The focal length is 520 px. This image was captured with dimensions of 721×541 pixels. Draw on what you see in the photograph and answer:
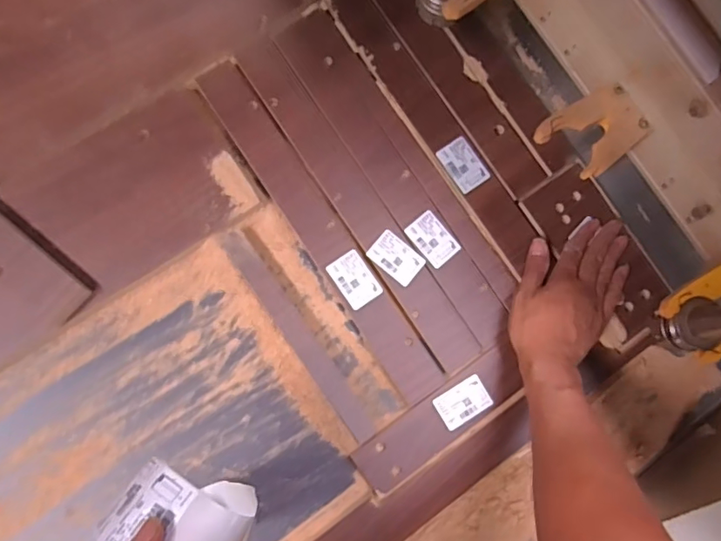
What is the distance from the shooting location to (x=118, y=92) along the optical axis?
0.623m

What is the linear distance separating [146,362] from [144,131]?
0.257 meters

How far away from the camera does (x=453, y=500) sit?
22.84 inches

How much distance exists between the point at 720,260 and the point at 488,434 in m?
0.299

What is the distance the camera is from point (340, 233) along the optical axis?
61.8 centimetres

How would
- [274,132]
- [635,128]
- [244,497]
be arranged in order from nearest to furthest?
[635,128] < [244,497] < [274,132]

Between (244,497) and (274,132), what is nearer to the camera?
(244,497)

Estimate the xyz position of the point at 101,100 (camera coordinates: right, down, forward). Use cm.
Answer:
(-28.2, -18.3, 62.2)

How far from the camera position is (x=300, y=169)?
2.073 ft

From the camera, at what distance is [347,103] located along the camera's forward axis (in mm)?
643

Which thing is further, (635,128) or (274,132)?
(274,132)

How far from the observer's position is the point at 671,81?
18.60 inches

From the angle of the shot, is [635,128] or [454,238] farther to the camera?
[454,238]

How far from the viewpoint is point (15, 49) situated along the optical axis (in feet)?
2.108

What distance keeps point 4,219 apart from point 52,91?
0.501 feet

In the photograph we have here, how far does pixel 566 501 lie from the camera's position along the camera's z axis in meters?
0.375

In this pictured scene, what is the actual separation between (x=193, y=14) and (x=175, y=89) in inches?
3.68

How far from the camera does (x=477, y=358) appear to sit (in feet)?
1.974

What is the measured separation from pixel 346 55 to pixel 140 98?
23.9 centimetres

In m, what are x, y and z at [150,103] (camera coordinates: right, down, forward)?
(-0.231, -0.183, 0.624)

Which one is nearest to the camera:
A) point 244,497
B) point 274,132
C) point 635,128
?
point 635,128

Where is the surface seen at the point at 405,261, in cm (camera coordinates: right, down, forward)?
(5.6, -0.7, 61.4)

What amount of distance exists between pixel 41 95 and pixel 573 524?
68.4cm
